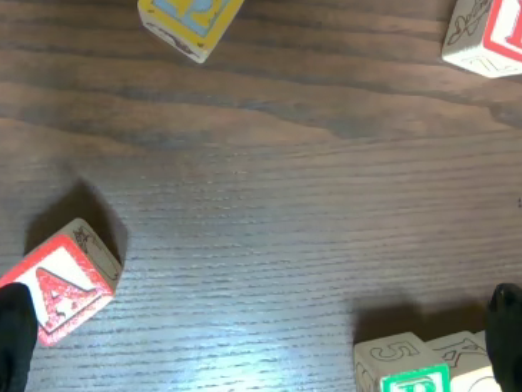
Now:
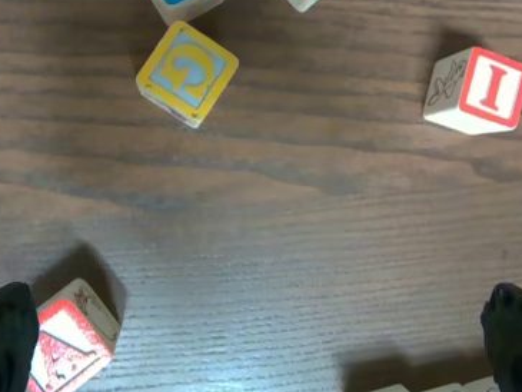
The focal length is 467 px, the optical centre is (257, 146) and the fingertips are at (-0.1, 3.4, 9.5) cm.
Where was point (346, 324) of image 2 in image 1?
[354, 271]
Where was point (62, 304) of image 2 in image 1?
[61, 240]
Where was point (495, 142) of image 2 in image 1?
[516, 86]
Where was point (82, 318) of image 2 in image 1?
[82, 256]
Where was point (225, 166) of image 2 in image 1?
[231, 104]
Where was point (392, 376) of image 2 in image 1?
[402, 323]
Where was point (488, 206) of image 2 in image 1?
[505, 154]
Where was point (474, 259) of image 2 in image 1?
[488, 208]
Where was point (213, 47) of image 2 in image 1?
out of view
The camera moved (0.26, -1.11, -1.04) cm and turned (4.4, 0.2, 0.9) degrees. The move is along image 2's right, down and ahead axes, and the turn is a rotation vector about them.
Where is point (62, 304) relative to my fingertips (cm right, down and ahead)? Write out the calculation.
In image 1: (61, 240)
Lens distortion: small
With the camera's turn undone = (61, 240) rotated by (-4.4, -0.2, -0.9) degrees = (57, 281)
Parallax in y = 281 − 304 = -23 px
Pixels from centre = 281 − 146 = 135 px
Depth = (focal length × move down − pixels from centre × move ahead) / parallax = (467 × (-1.11) − 135 × (-1.04)) / (-23) = (-518.37 − (-140.4)) / (-23) = -377.97 / (-23) = 16.4 cm
Right of the camera = (x − centre x) × depth / focal length = (62 − 257) × 16.4 / 467 = -6.8 cm
Down from the camera = (y − centre y) × depth / focal length = (304 − 146) × 16.4 / 467 = 5.5 cm
From the fingertips = (right, down, depth) − fingertips = (-6.8, 5.5, 16.4) − (-0.1, 3.4, 9.5) = (-6.7, 2.1, 6.9) cm
Between the fingers? no
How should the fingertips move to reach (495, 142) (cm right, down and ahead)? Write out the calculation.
In image 1: (516, 86)
Lens distortion: small
With the camera's turn undone = (516, 86) rotated by (-4.4, -0.2, -0.9) degrees = (511, 118)
Parallax in y = 118 − 142 = -24 px
Pixels from centre = 118 − 146 = -28 px
Depth = (focal length × move down − pixels from centre × move ahead) / parallax = (467 × (-1.11) − (-28) × (-1.04)) / (-24) = (-518.37 − 29.12) / (-24) = -547.49 / (-24) = 22.8 cm
Right of the camera = (x − centre x) × depth / focal length = (495 − 257) × 22.8 / 467 = 11.6 cm
Down from the camera = (y − centre y) × depth / focal length = (142 − 146) × 22.8 / 467 = -0.2 cm
From the fingertips = (right, down, depth) − fingertips = (11.6, -0.2, 22.8) − (-0.1, 3.4, 9.5) = (11.7, -3.6, 13.3) cm
Between the fingers? no
